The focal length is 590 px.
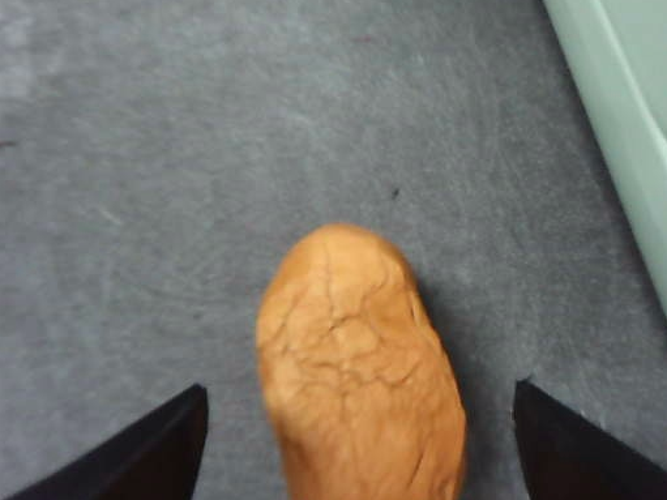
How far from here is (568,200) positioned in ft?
0.70

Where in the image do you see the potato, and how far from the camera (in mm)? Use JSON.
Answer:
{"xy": [360, 462], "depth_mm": 138}

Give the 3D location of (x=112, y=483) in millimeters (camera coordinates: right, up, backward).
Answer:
(-31, -33, -85)

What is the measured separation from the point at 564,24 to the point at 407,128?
0.06 m

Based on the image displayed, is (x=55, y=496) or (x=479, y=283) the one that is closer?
(x=55, y=496)

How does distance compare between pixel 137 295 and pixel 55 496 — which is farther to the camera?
pixel 137 295

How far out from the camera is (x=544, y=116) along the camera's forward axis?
22.5cm

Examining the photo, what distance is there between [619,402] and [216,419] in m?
0.13

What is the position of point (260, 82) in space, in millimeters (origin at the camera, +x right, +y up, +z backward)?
(-28, 65, -232)

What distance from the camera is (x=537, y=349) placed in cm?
19.3

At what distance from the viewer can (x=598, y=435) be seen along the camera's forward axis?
0.308 ft

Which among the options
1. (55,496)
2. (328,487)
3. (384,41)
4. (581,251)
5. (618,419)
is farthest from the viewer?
(384,41)

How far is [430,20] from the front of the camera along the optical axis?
24.2cm

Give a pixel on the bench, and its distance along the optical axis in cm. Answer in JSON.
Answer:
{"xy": [128, 184], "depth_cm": 21.7}

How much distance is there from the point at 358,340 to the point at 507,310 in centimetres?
7.1

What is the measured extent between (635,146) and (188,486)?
14.8 centimetres

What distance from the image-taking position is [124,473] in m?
0.09

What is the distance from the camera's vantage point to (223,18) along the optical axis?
24.3 centimetres

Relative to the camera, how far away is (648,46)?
15.7 cm
